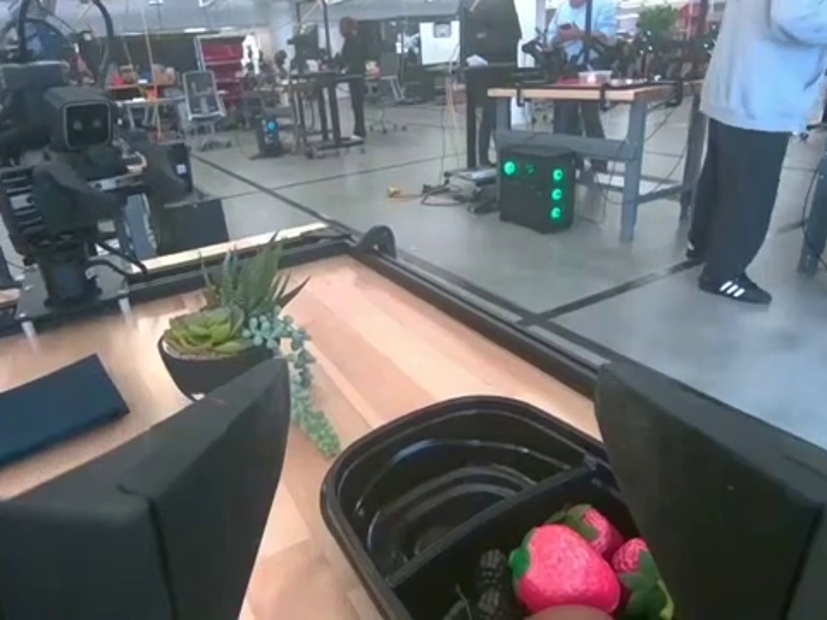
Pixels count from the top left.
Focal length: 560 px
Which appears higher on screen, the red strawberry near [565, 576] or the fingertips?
In the image, the fingertips appear higher than the red strawberry near [565, 576].
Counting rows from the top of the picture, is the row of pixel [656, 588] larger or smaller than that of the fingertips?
The row number is larger for pixel [656, 588].
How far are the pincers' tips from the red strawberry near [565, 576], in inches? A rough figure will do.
Around 7 inches to the red strawberry near [565, 576].
